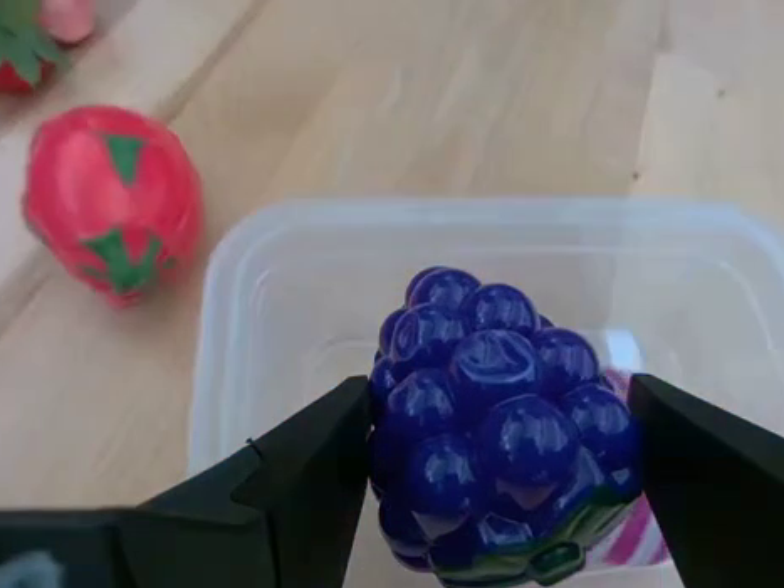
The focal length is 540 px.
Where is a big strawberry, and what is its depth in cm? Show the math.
Location: (114, 199)
Endpoints: (65, 111), (159, 283)
Span in the image = √((159 − 65)² + (283 − 111)²) = 196 px
Real span ≈ 5.4 cm
Distance from the camera = focal length × real span / span in the image = 540 × 5.4 / 196 = 14.9 cm
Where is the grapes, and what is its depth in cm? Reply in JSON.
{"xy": [494, 427], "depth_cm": 7.5}
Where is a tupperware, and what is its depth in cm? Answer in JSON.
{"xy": [244, 320], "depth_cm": 13.2}
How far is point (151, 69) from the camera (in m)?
0.22
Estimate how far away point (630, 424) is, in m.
0.09
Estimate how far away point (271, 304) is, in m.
0.15
